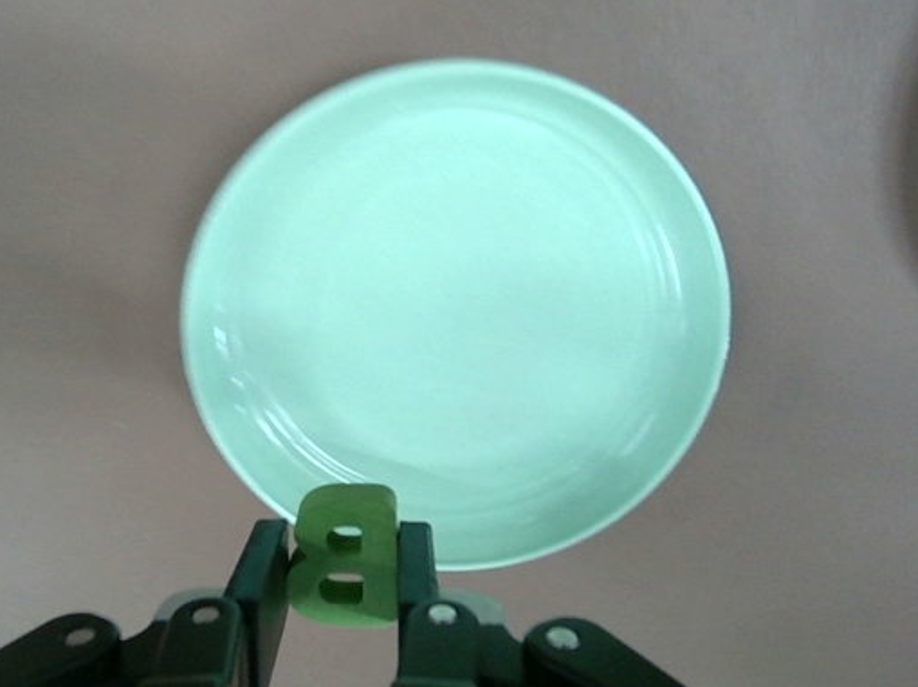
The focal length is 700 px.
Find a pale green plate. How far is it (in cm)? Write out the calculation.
Location: (457, 296)
Edge pixels: (202, 225), (715, 392)
Size in pixels = √((715 - 202)² + (392 - 225)²) = 539 px
Real size ≈ 19.3 cm
Depth = focal length × real size / size in pixels = 700 × 19.3 / 539 = 25.1 cm
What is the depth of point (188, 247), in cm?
27.2
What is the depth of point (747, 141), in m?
0.252
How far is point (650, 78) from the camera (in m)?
0.246
